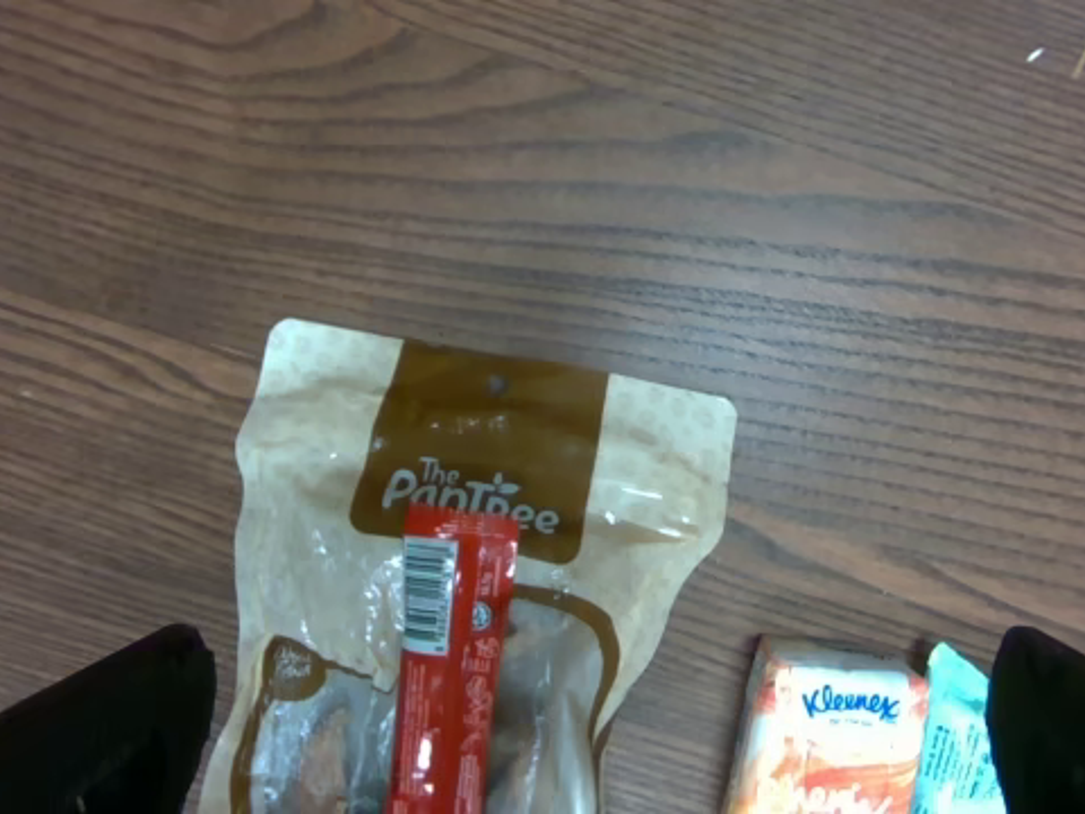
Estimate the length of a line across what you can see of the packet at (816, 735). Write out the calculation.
Real size ≈ 5.4 cm
Edge pixels: (742, 722), (918, 754)
Apparent size = √((918 - 742)² + (754 - 722)²) = 179 px
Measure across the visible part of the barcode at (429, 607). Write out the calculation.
Real size ≈ 3.3 cm
Edge pixels: (429, 539), (429, 654)
Apparent size = 654 - 539 = 115 px
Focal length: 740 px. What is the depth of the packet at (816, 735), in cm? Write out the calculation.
Depth = focal length × real size / apparent size = 740 × 5.4 / 179 = 22.3 cm
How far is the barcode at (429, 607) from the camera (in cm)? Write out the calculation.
Depth = focal length × real size / apparent size = 740 × 3.3 / 115 = 21.2 cm
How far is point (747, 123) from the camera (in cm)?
24.6
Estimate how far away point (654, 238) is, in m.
0.245
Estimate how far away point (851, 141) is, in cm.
24.7
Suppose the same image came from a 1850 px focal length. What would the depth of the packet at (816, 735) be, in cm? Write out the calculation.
Depth = focal length × real size / apparent size = 1850 × 5.4 / 179 = 55.8 cm
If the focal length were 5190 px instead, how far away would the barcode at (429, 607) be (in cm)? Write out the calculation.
Depth = focal length × real size / apparent size = 5190 × 3.3 / 115 = 148.9 cm
